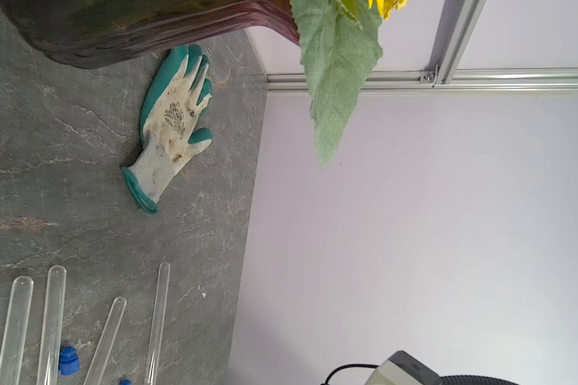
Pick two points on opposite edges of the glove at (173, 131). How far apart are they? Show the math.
Actual span ≈ 20.9 cm
Opposite edges: (148, 212), (200, 49)
Span in pixels = √((200 - 148)² + (212 - 49)²) = 171 px
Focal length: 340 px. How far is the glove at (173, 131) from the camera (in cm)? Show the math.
Depth = focal length · actual span / span in pixels = 340 · 20.9 / 171 = 41.6 cm
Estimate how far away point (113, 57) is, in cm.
25.2
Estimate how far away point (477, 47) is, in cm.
63.8
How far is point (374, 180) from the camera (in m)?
0.754
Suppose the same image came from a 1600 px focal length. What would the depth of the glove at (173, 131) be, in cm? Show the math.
Depth = focal length · actual span / span in pixels = 1600 · 20.9 / 171 = 195.6 cm
